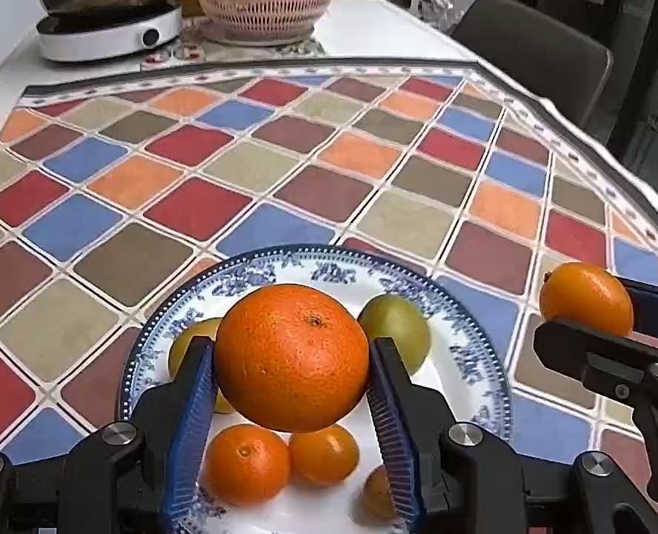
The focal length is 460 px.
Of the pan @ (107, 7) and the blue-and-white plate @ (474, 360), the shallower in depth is the blue-and-white plate.
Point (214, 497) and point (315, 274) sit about 16.0 cm from each other.
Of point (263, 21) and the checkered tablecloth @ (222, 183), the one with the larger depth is point (263, 21).
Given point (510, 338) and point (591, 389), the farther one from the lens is point (510, 338).
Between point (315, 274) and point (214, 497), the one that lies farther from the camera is point (315, 274).
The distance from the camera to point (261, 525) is 18.8 cm.
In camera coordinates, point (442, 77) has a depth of 63.2 cm.
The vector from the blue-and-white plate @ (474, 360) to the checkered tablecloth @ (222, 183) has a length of 25.2 cm.
